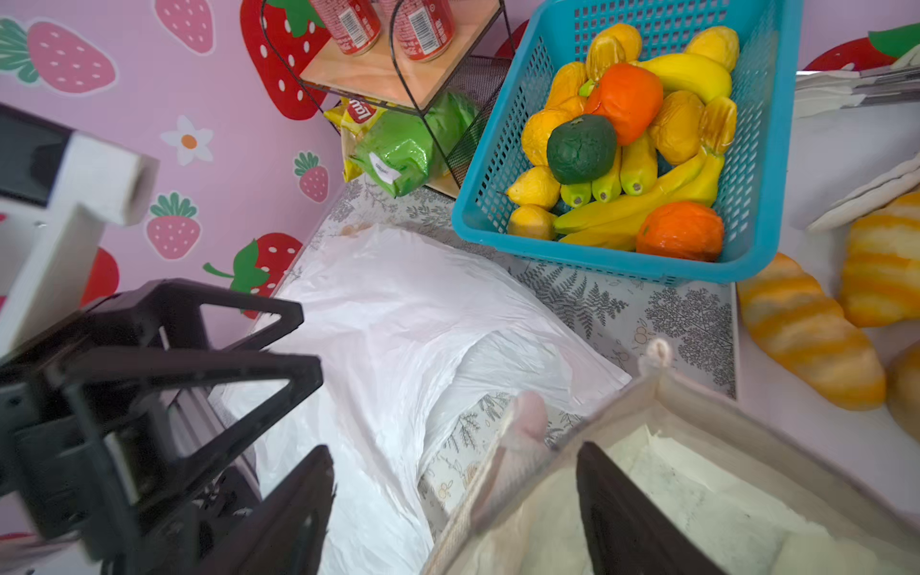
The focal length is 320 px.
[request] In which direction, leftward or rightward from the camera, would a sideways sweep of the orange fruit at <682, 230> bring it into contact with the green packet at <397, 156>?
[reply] Leftward
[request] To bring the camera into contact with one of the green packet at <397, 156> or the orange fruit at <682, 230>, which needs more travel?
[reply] The green packet
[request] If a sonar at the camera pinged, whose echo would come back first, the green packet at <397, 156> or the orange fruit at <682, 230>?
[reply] The orange fruit
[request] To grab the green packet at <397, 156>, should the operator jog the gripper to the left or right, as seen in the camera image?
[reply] Left
